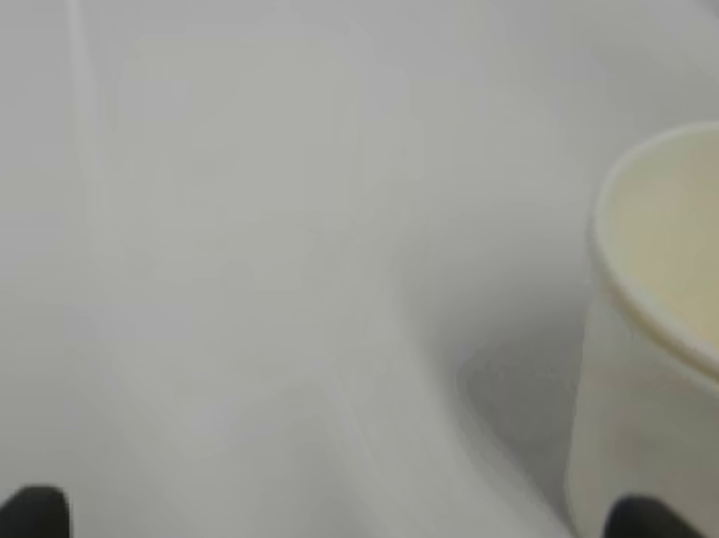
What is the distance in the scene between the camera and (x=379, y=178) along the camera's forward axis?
12.73 inches

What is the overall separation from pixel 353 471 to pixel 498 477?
3.4 centimetres

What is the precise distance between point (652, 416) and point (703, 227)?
5.2 cm

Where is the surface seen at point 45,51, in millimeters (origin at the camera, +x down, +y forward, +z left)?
(-82, 377, 119)

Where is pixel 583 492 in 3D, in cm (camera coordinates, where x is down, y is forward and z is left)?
(4.9, 22.1, -4.9)

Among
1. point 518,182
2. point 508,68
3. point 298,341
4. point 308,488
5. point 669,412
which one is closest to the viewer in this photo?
point 669,412

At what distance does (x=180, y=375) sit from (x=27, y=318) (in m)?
0.049

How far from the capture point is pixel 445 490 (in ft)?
0.770

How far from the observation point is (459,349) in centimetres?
26.8

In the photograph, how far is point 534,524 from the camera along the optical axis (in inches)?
9.00

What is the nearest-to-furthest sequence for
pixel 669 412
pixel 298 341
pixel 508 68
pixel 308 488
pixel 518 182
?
pixel 669 412 < pixel 308 488 < pixel 298 341 < pixel 518 182 < pixel 508 68

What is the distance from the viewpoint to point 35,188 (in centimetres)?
31.5

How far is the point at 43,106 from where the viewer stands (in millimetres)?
349

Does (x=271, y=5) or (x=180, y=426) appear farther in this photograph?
(x=271, y=5)

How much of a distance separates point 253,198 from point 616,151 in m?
0.122

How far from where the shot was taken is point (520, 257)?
0.973 feet

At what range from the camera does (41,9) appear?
1.315 feet

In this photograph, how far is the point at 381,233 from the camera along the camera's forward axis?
11.92 inches

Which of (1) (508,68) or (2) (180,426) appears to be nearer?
(2) (180,426)

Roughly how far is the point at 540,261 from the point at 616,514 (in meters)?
0.185

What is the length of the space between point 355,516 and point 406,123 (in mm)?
161

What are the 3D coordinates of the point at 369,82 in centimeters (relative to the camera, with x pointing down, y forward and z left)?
(-6.8, 36.6, -0.4)

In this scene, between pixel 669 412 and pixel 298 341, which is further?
pixel 298 341
